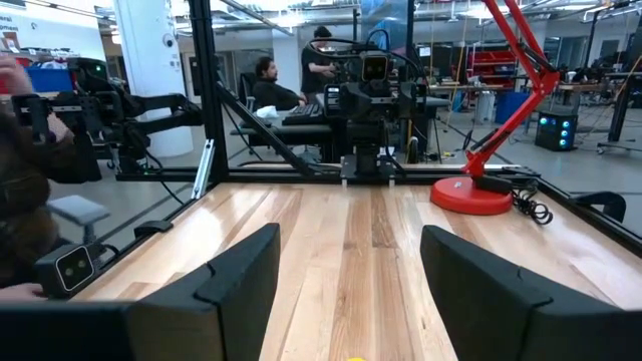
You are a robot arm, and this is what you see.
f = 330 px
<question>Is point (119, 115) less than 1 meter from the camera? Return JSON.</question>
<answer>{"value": true}</answer>
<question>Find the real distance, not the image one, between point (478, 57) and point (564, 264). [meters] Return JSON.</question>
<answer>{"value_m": 4.541}</answer>
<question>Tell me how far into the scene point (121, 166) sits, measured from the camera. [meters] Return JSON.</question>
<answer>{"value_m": 0.824}</answer>
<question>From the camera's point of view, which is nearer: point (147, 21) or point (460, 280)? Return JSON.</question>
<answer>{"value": "point (460, 280)"}</answer>
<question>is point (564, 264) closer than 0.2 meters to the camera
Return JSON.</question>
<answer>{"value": false}</answer>
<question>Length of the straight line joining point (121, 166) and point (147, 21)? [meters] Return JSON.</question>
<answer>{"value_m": 3.213}</answer>
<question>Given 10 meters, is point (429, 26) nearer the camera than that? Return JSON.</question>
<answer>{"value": true}</answer>
